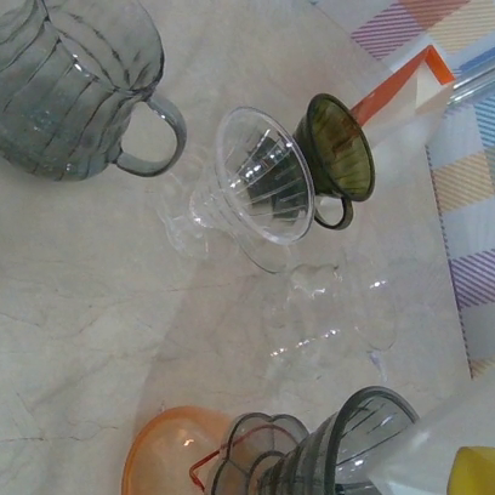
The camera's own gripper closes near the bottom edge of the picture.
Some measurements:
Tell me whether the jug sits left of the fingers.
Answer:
Yes.
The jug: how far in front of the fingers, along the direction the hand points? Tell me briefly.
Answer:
Close to 208 millimetres.
